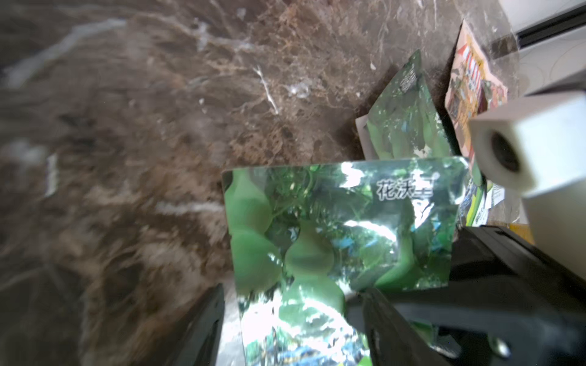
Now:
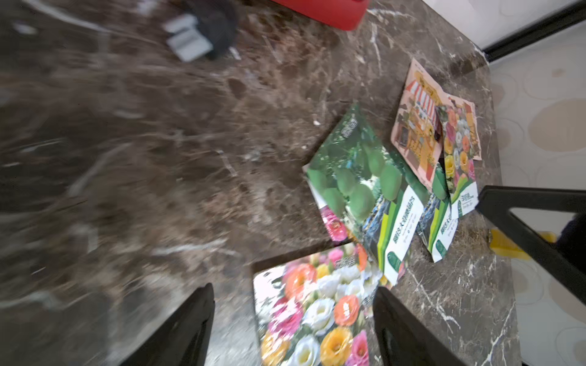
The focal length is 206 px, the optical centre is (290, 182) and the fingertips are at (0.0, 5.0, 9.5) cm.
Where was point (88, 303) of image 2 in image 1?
[45, 285]
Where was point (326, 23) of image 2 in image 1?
out of view
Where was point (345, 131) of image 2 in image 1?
[403, 84]
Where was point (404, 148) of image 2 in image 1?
[454, 120]
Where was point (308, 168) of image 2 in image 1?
[365, 121]
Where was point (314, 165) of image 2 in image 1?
[372, 119]
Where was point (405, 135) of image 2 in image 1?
[456, 105]
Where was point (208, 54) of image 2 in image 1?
out of view
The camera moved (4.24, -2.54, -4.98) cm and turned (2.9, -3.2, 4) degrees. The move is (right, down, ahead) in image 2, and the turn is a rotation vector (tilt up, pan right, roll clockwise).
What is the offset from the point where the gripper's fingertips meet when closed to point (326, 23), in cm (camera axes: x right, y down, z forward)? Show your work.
Same point in image 1: out of view, so can't triangulate
Depth by eye ~ 21.7 cm
Right of the camera ~ 3.8 cm
Down from the camera ~ -15.7 cm
From the fingertips = (right, down, depth) - fingertips = (3.8, -15.7, 21.7) - (0.0, 5.0, 9.5) = (3.8, -20.7, 12.2) cm
Between the fingers? no
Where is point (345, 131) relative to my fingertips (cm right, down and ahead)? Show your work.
Same point in image 1: (403, 84)
Lens distortion: small
Corrected for the turn = (403, 84) rotated by (-2.9, 3.2, -4) degrees = (409, 86)
Disparity in x = 409 - 345 = 64 px
Pixels from centre = 409 - 290 = 119 px
Depth = (focal length * move right - pixels from centre * move ahead) / disparity = (206 * 4.24 - 119 * (-4.98)) / 64 = (873.44 - (-592.62)) / 64 = 1466.06 / 64 = 22.9 cm
Right of the camera ~ 6.1 cm
Down from the camera ~ -5.3 cm
From the fingertips = (right, down, depth) - fingertips = (6.1, -5.3, 22.9) - (0.0, 5.0, 9.5) = (6.1, -10.3, 13.4) cm
Between the fingers? no
